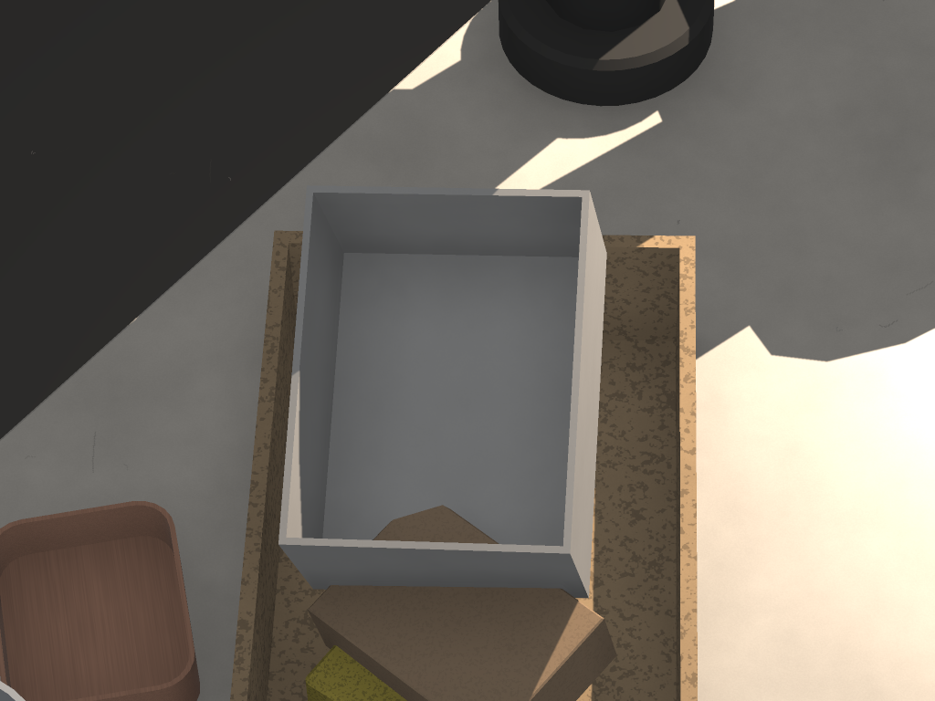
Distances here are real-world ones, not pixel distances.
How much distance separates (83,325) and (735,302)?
120.9cm

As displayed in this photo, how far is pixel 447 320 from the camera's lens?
4.993 feet

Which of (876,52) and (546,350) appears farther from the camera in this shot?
(876,52)

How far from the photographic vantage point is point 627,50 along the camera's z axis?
1.706m

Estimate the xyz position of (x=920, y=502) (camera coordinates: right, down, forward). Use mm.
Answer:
(214, 72, 1572)

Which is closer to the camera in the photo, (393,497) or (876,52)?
(393,497)

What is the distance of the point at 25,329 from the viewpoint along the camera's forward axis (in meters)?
2.768

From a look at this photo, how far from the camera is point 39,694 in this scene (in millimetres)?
1516

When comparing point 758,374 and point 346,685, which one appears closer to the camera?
point 346,685

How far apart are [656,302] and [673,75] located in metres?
0.166

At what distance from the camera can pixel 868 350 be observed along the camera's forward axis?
5.342 feet

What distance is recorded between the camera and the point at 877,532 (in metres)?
1.562

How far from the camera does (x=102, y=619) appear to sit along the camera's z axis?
60.62 inches

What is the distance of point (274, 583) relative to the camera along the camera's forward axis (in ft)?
5.044

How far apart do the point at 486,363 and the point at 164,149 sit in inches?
55.52

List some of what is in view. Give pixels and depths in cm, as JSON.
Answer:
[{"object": "bin", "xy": [446, 385], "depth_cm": 151.3}]

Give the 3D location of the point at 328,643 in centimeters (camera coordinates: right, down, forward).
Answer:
(-6.3, 13.3, 150.6)

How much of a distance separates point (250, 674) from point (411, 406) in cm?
15.2
